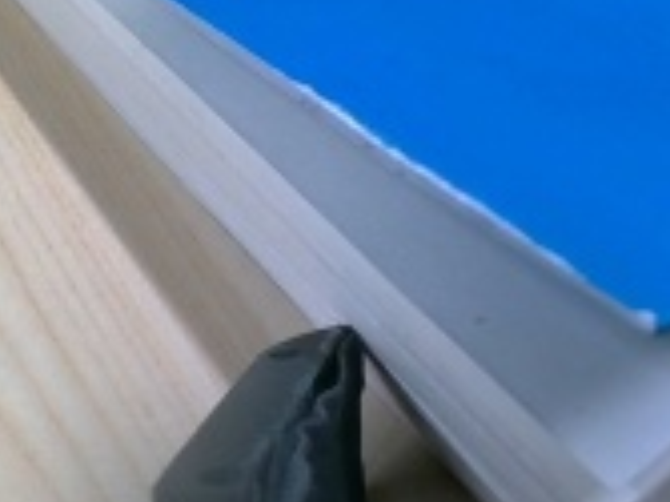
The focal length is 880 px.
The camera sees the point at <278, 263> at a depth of 0.11 m.
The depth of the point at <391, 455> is 0.11 m.
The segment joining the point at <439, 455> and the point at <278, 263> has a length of 0.03 m.
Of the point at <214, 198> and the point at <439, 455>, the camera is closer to the point at <439, 455>.
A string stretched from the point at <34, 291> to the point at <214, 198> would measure 0.03 m.
